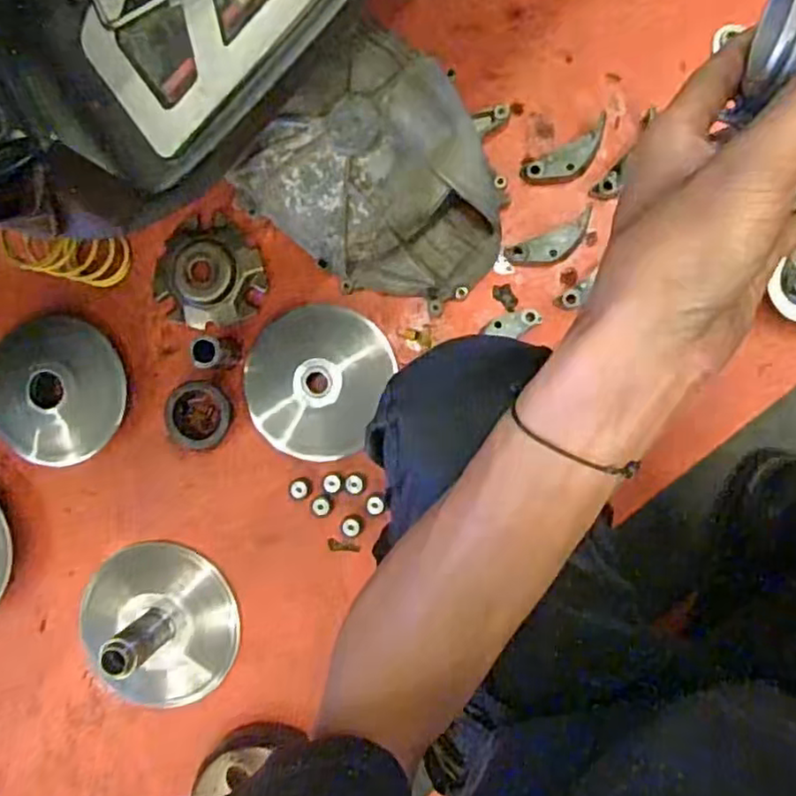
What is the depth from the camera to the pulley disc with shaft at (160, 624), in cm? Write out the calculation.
Edges: (160, 540), (160, 708)
True span parallel to the image plane ≈ 17.8 cm
Span in pixels = 708 - 540 = 168 px
Focal length ≈ 660 px
Depth = focal length × true span / span in pixels = 660 × 17.8 / 168 = 69.9 cm
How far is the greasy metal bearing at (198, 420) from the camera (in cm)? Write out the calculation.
Edges: (198, 380), (198, 451)
True span parallel to the image plane ≈ 7.1 cm
Span in pixels = 451 - 380 = 71 px
Depth = focal length × true span / span in pixels = 660 × 7.1 / 71 = 66.0 cm
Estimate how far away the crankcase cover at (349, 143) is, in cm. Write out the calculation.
Edges: (292, 96), (496, 260)
True span parallel to the image plane ≈ 24.3 cm
Span in pixels = √((496 - 292)² + (260 - 96)²) = 262 px
Depth = focal length × true span / span in pixels = 660 × 24.3 / 262 = 61.2 cm
